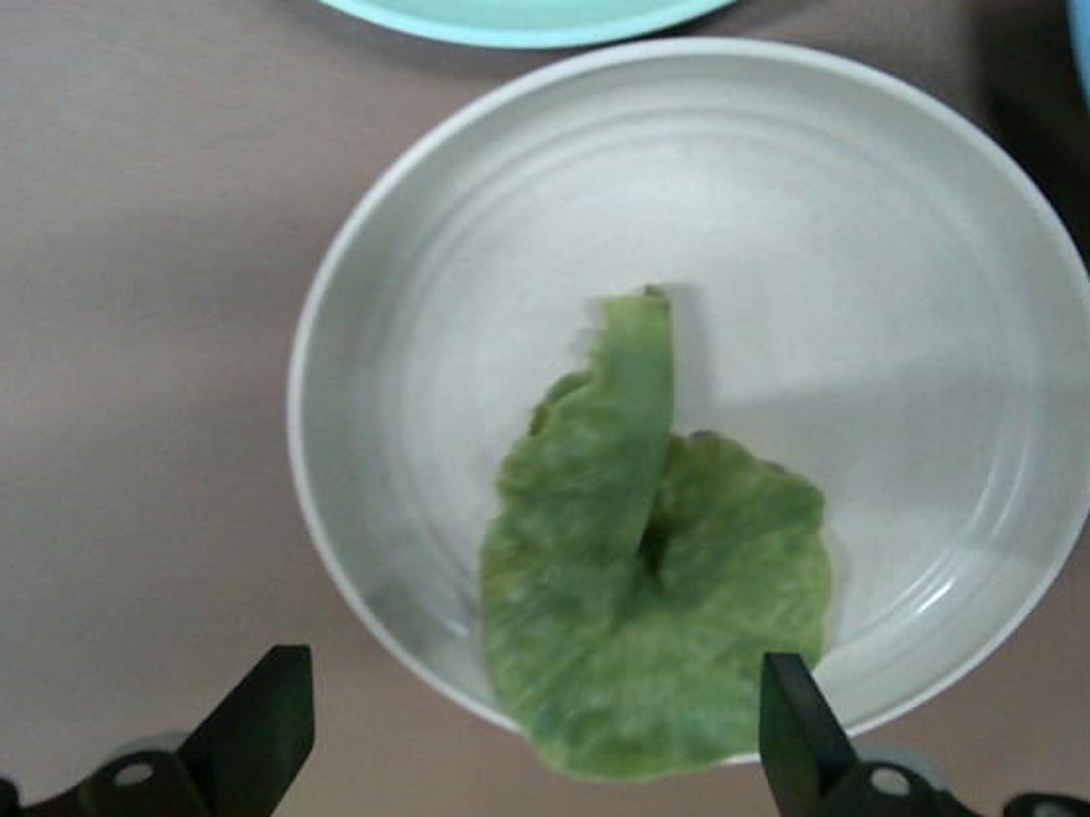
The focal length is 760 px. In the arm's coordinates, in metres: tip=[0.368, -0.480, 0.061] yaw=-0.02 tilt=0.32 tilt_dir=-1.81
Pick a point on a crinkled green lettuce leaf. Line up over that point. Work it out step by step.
Crinkled green lettuce leaf: pixel (654, 558)
Spot straight below the gripper: (560, 558)
Offset right in the picture ≈ 0.027 m
Offset up in the picture ≈ -0.004 m
Picture right, in the arm's axes = (cos(yaw), sin(yaw)) = (cos(-0.02), sin(-0.02)) = (1.000, -0.020)
Picture up, in the arm's axes = (-sin(yaw), cos(yaw)) = (0.020, 1.000)
Move = offset right * picture right + offset up * picture up = 0.027 * (1.000, -0.020) + (-0.004) * (0.020, 1.000) = (0.027, -0.005) m
New position = tip + move = (0.368, -0.480) + (0.027, -0.005) = (0.395, -0.485) m
Distance to move = sqrt(0.027^2 + (-0.005)^2) = 0.027 m
Lined up to begin with (within 0.02 m)? 0.027 >= 0.02, so no
